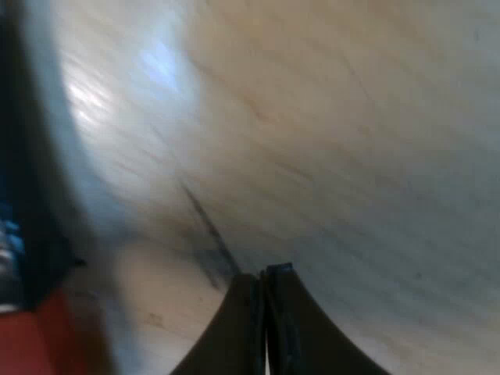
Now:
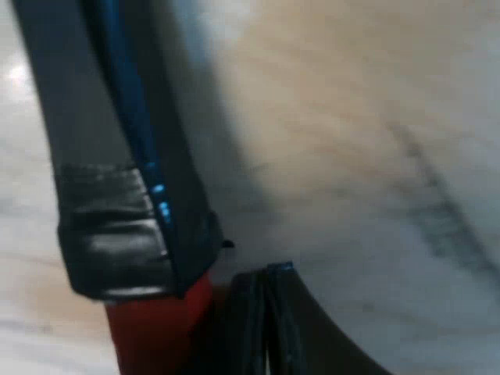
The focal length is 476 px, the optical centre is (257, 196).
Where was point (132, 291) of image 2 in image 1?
out of view
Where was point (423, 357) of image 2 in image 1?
hidden
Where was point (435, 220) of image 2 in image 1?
[213, 260]
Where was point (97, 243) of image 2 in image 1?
out of view
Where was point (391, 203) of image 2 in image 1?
[181, 245]
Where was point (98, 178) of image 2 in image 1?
out of view
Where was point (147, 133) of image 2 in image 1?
moved
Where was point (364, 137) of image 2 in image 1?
[160, 195]
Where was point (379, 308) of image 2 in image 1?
[171, 324]
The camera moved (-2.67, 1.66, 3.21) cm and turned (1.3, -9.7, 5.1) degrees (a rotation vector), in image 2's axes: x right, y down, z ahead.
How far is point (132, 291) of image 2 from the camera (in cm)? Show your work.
Same point in image 1: out of view, so can't triangulate
Depth by eye: about 8.7 cm
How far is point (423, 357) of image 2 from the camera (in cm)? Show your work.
Same point in image 1: hidden, so can't triangulate
Depth by eye: about 11.7 cm
